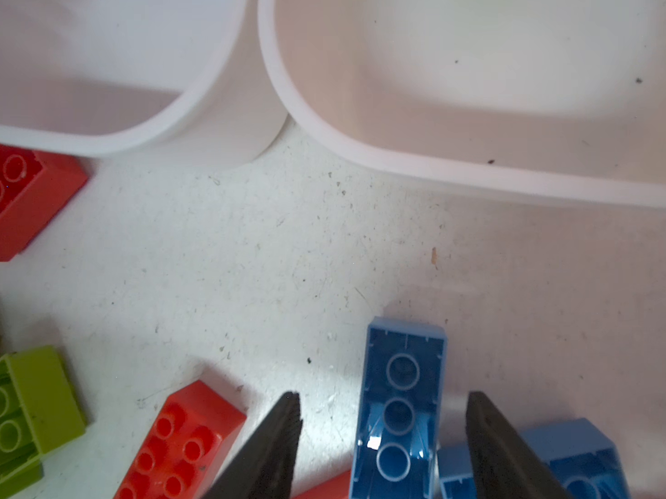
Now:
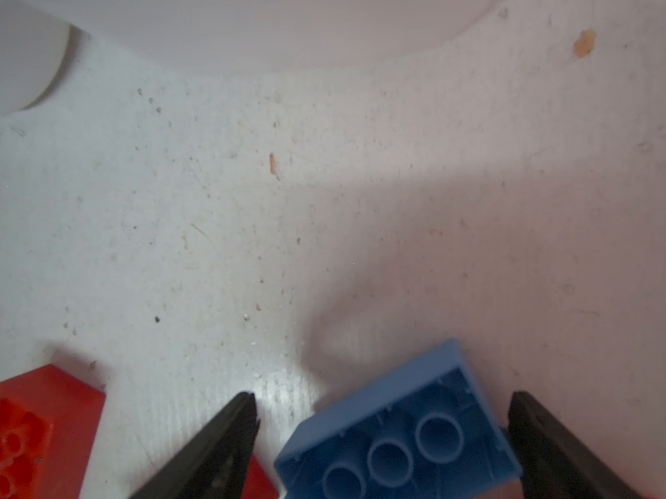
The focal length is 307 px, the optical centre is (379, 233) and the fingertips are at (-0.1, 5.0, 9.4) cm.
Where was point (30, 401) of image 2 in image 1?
[200, 415]
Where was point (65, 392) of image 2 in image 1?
[220, 410]
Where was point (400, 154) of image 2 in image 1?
[540, 272]
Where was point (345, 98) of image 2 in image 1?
[501, 220]
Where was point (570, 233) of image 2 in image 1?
out of view
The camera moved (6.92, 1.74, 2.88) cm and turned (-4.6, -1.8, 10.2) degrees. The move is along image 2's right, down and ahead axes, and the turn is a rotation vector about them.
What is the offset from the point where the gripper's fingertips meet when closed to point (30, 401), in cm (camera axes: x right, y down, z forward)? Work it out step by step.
Match in image 1: (200, 415)
Lens distortion: small
Without the rotation = (200, 415) rotated by (4.6, 1.8, -10.2) degrees = (251, 406)
Parallax in x = 251 - 30 = 221 px
Pixels from centre = 251 - 379 = -128 px
Depth = (focal length * move right - pixels from centre * move ahead) / parallax = (307 * 6.92 - (-128) * 2.88) / 221 = (2124.44 - (-368.64)) / 221 = 2493.08 / 221 = 11.3 cm
Right of the camera ≈ -12.9 cm
Down from the camera ≈ 5.8 cm
Offset = (right, down, depth) - fingertips = (-12.9, 5.8, 11.3) - (-0.1, 5.0, 9.4) = (-12.8, 0.8, 1.9) cm
Is that point where the fingertips would close? no
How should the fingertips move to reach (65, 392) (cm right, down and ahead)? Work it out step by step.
Match in image 1: (220, 410)
Lens distortion: small
Without the rotation = (220, 410) rotated by (4.6, 1.8, -10.2) degrees = (268, 399)
Parallax in x = 268 - 65 = 203 px
Pixels from centre = 268 - 379 = -111 px
Depth = (focal length * move right - pixels from centre * move ahead) / parallax = (307 * 6.92 - (-111) * 2.88) / 203 = (2124.44 - (-319.68)) / 203 = 2444.12 / 203 = 12.0 cm
Right of the camera ≈ -12.3 cm
Down from the camera ≈ 5.8 cm
Offset = (right, down, depth) - fingertips = (-12.3, 5.8, 12.0) - (-0.1, 5.0, 9.4) = (-12.2, 0.8, 2.6) cm
Is that point where the fingertips would close? no
